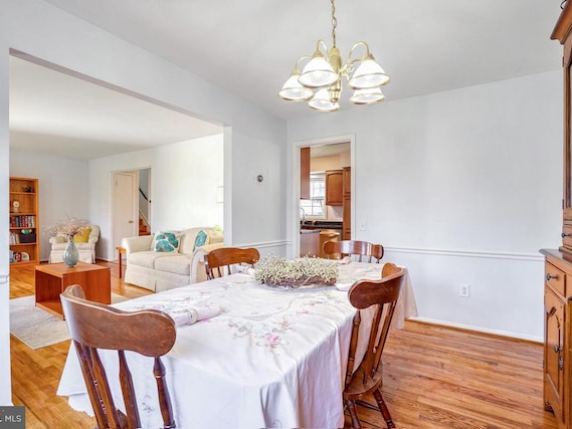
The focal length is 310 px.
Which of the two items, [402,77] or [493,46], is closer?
[493,46]

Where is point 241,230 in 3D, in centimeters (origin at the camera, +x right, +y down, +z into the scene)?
(-48, 17, 333)

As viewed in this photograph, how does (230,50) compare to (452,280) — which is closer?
(230,50)

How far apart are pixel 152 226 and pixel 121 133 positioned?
209 cm

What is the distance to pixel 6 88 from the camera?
163 centimetres

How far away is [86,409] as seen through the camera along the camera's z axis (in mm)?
1048

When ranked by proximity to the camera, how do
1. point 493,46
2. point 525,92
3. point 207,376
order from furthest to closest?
point 525,92, point 493,46, point 207,376

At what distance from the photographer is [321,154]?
6884mm

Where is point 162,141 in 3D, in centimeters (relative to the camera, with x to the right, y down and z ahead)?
(-224, -132, 557)

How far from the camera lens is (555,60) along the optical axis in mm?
2525

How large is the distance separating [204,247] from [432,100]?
3142mm

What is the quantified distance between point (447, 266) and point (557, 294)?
1590 mm

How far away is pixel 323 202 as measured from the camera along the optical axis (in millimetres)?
7270

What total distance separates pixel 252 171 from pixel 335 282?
2.12 meters

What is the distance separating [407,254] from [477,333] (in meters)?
0.92

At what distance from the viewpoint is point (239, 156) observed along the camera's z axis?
10.8ft

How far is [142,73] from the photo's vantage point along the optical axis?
230 centimetres

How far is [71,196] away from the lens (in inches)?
281

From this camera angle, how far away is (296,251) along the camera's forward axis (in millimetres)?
4040

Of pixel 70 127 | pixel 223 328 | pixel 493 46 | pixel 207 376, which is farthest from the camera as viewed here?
pixel 70 127

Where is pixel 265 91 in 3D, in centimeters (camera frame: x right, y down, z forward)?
(-21, -124, 316)

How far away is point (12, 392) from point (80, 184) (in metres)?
6.49

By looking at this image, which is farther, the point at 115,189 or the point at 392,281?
the point at 115,189
